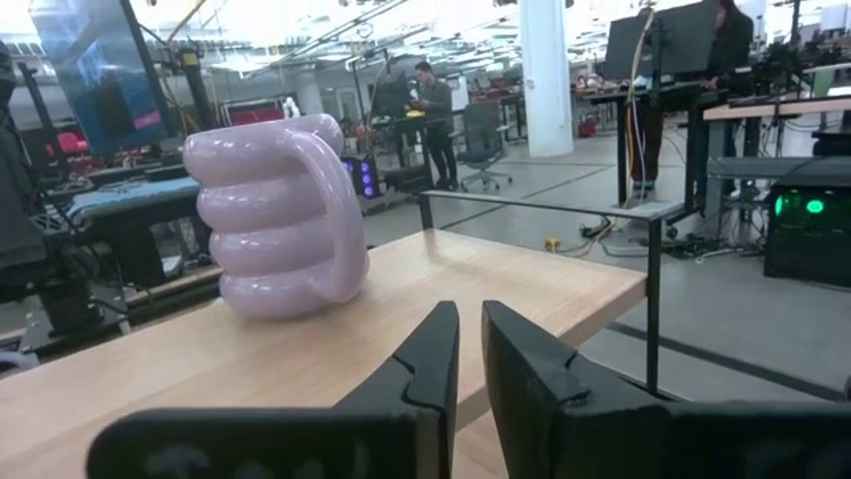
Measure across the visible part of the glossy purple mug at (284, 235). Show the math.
Real size ~ 10.0 cm
Opposite edges: (258, 124), (302, 312)
Size in pixels = sqrt((302 - 258)**2 + (312 - 124)**2) = 193 px
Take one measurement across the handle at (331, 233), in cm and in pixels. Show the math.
Real size ~ 7.9 cm
Opposite edges: (308, 134), (347, 299)
Size in pixels = sqrt((347 - 308)**2 + (299 - 134)**2) = 170 px
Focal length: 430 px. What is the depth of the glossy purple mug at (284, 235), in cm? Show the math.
Depth = focal length * real size / size in pixels = 430 * 10.0 / 193 = 22.3 cm
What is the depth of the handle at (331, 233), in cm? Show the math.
Depth = focal length * real size / size in pixels = 430 * 7.9 / 170 = 20.0 cm
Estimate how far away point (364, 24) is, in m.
4.077
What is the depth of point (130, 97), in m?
0.898
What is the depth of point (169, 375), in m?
0.206
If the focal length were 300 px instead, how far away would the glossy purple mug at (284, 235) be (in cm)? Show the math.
Depth = focal length * real size / size in pixels = 300 * 10.0 / 193 = 15.5 cm
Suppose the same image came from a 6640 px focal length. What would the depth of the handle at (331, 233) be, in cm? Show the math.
Depth = focal length * real size / size in pixels = 6640 * 7.9 / 170 = 308.6 cm
